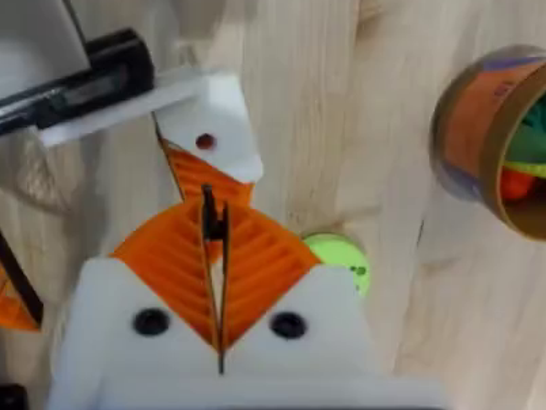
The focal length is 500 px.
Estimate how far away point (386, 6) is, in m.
0.394
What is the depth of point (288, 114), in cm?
41.4
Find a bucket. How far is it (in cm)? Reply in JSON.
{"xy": [489, 99], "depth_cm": 37.1}
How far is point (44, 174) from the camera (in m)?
0.402
